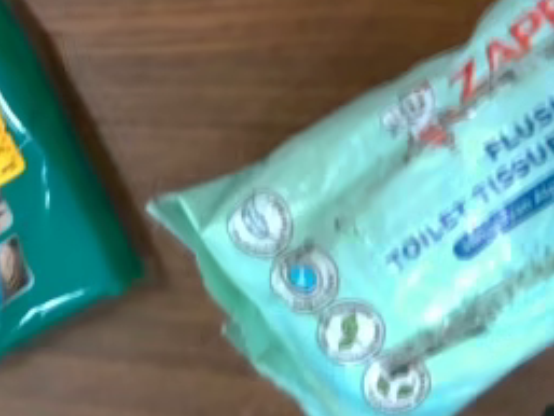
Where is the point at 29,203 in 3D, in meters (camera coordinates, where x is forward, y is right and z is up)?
(0.174, -0.064, 0.001)

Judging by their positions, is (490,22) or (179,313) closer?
(490,22)

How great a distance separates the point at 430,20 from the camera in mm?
176

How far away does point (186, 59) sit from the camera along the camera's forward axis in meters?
0.18

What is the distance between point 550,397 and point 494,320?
0.142 ft

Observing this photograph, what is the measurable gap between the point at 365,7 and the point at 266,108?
35 millimetres

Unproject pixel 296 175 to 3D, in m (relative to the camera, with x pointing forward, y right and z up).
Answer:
(0.150, 0.004, 0.007)

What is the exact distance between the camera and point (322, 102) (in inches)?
7.06

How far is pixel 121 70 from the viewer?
0.18m

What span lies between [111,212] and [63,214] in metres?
0.01

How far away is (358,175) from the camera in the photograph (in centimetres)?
15.0

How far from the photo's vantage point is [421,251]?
5.78 inches

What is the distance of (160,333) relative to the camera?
0.608ft

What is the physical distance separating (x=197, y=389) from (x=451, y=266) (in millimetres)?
77

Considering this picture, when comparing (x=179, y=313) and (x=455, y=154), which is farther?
(x=179, y=313)

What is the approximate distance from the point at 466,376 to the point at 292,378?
0.04m

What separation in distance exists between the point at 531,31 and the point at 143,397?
12.9 centimetres

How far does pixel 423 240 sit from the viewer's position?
0.15 metres

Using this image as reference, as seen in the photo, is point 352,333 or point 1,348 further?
point 1,348

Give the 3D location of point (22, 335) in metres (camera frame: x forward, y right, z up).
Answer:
(0.178, -0.067, -0.033)

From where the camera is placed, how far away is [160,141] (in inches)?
7.24
